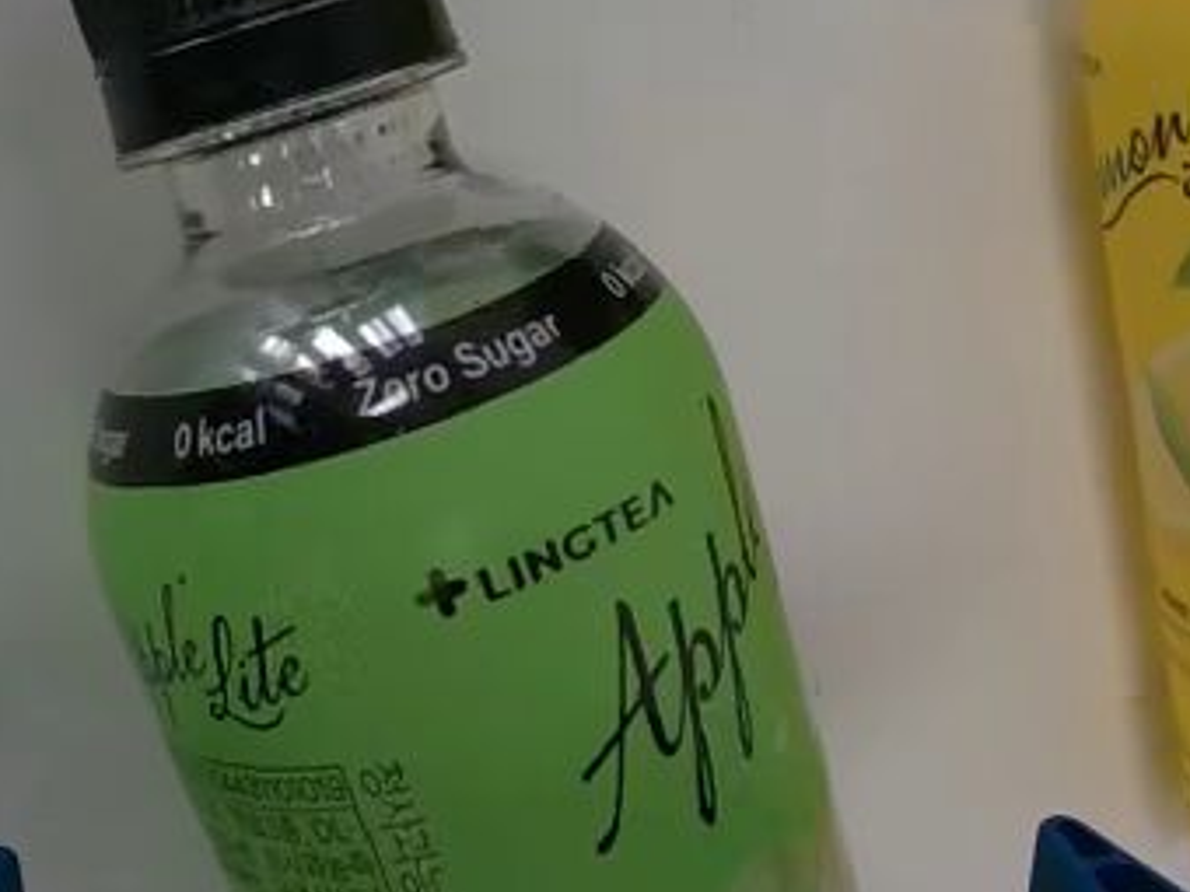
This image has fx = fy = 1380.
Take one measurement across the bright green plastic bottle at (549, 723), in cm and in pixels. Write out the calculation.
Physical size ≈ 5.7 cm
Endpoints: (200, 816), (792, 659)
Apparent size = sqrt((792 - 200)^2 + (816 - 659)^2) = 612 px
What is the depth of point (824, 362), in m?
0.201
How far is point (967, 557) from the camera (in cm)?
22.2
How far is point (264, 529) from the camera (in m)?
0.107
